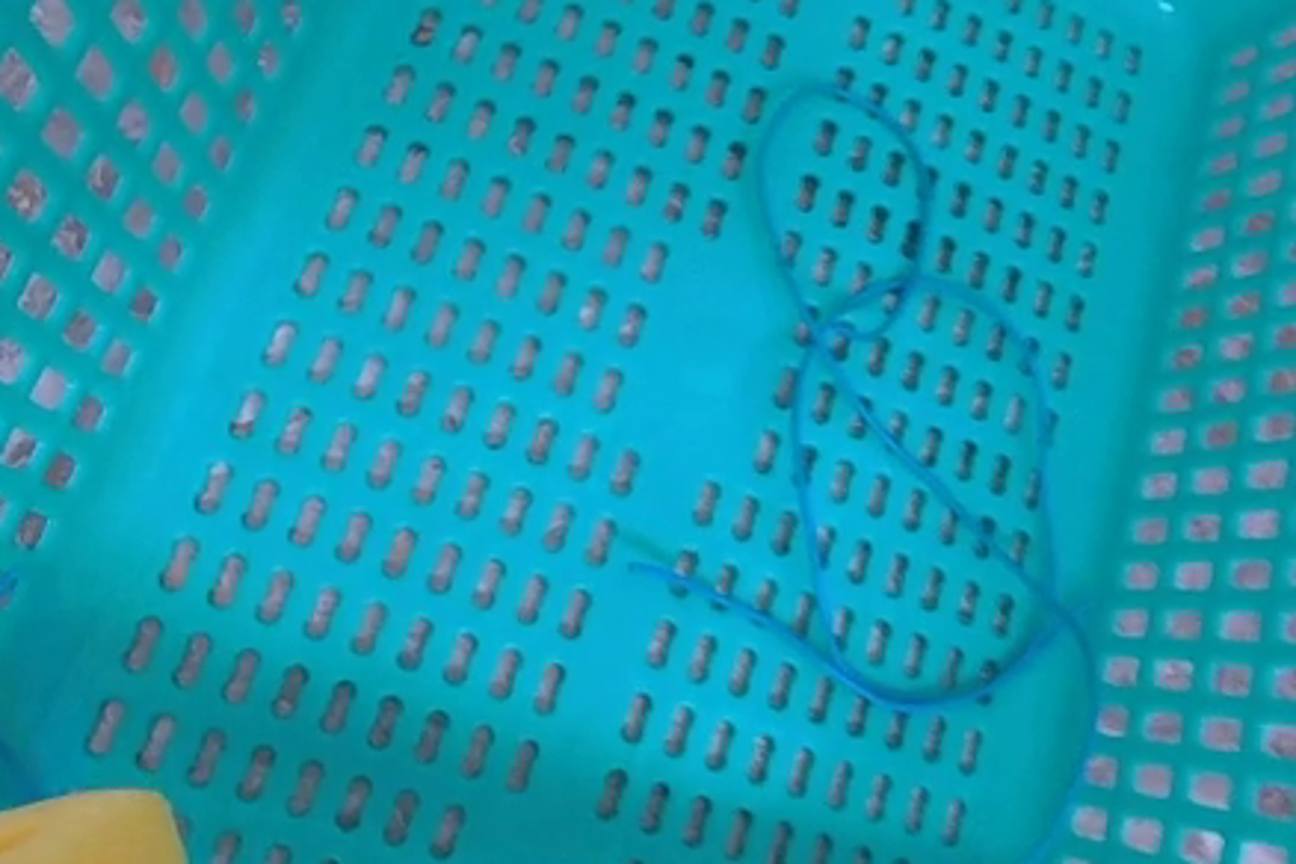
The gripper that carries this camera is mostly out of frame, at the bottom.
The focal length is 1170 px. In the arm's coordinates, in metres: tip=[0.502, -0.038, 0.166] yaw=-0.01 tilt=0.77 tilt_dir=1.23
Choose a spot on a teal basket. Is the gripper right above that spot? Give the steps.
Teal basket: pixel (223, 155)
Where the gripper would land: (539, 795)
Gap right in the image ≈ -0.066 m
Gap up in the image ≈ 0.114 m
Image right, in the arm's axes = (cos(yaw), sin(yaw)) = (cos(-0.01), sin(-0.01)) = (1.000, -0.010)
Image up, in the arm's axes = (-sin(yaw), cos(yaw)) = (0.010, 1.000)
Move = gap right * image right + gap up * image up = -0.066 * (1.000, -0.010) + 0.114 * (0.010, 1.000) = (-0.065, 0.115) m
Target = tip + move = (0.502, -0.038) + (-0.065, 0.115) = (0.437, 0.077) m
Length of the move = sqrt((-0.065)^2 + 0.115^2) = 0.132 m
Lined up (within 0.02 m)? 0.132 >= 0.02, so no
